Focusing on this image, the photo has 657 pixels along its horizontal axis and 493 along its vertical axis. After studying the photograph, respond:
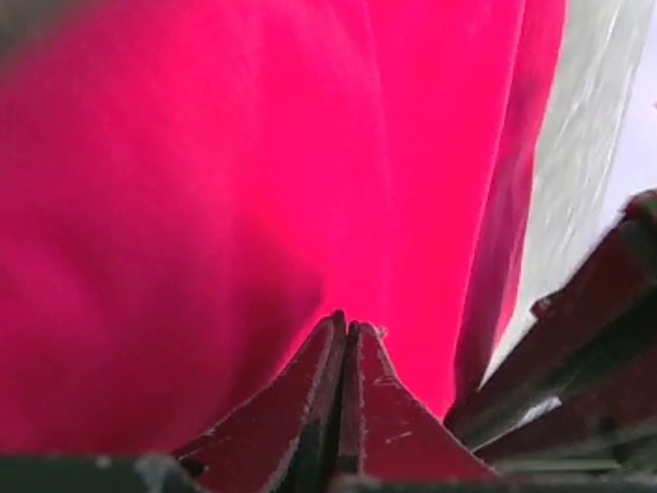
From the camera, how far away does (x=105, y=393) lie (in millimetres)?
127

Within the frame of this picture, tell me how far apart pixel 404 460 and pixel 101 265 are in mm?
65

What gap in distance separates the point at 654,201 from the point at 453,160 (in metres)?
0.062

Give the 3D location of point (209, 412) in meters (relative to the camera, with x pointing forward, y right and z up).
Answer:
(0.151, -0.024, -0.034)

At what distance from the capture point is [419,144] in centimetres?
20.0

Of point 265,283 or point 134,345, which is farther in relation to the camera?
point 265,283

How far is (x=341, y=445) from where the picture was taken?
0.086 m

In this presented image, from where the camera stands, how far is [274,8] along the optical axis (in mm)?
137

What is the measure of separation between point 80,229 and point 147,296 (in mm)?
19

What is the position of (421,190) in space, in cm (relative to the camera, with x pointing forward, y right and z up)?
(20.7, 2.7, 1.6)

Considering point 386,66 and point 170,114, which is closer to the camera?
point 170,114

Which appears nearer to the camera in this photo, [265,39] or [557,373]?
[265,39]

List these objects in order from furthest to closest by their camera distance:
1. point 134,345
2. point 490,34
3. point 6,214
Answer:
point 490,34
point 134,345
point 6,214

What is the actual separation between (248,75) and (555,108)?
31.1 cm

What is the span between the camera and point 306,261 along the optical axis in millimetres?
166

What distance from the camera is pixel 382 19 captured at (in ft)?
0.561

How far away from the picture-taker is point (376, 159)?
0.177 m

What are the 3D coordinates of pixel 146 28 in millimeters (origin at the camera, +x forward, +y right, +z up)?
(118, -29, 35)

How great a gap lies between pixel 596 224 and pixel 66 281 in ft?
2.126

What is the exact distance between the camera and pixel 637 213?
8.26 inches

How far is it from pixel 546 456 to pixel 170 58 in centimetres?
16.6

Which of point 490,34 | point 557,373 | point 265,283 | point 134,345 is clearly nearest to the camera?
point 134,345

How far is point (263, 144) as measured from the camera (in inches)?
5.70
